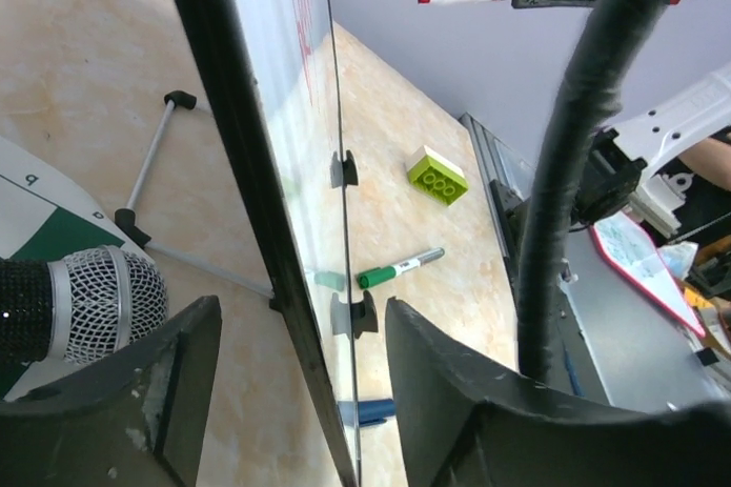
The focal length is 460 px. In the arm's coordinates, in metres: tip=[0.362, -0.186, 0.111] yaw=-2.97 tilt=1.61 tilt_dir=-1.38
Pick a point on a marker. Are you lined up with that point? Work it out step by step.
Marker: at (376, 276)
Spot straight below the gripper: (190, 417)
Offset right in the image ~ 0.128 m
Offset up in the image ~ 0.140 m
Image right, in the arm's axes = (cos(yaw), sin(yaw)) = (cos(-2.97), sin(-2.97)) = (-0.985, -0.171)
Image up, in the arm's axes = (-sin(yaw), cos(yaw)) = (0.171, -0.985)
Move = offset right * image right + offset up * image up = 0.128 * (-0.985, -0.171) + 0.140 * (0.171, -0.985) = (-0.102, -0.160) m
Target = tip + move = (0.362, -0.186) + (-0.102, -0.160) = (0.260, -0.346) m
Distance to move = sqrt((-0.102)**2 + (-0.160)**2) = 0.190 m
Lined up (within 0.02 m)? 0.190 >= 0.02, so no
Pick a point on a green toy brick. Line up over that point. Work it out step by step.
Green toy brick: at (434, 176)
Spot straight below the gripper: (190, 417)
Offset right in the image ~ 0.231 m
Offset up in the image ~ 0.326 m
Image right, in the arm's axes = (cos(yaw), sin(yaw)) = (cos(-2.97), sin(-2.97)) = (-0.985, -0.171)
Image up, in the arm's axes = (-sin(yaw), cos(yaw)) = (0.171, -0.985)
Move = offset right * image right + offset up * image up = 0.231 * (-0.985, -0.171) + 0.326 * (0.171, -0.985) = (-0.172, -0.361) m
Target = tip + move = (0.362, -0.186) + (-0.172, -0.361) = (0.190, -0.547) m
Distance to move = sqrt((-0.172)**2 + (-0.361)**2) = 0.400 m
Already lined up (within 0.02 m)? 0.400 >= 0.02, so no
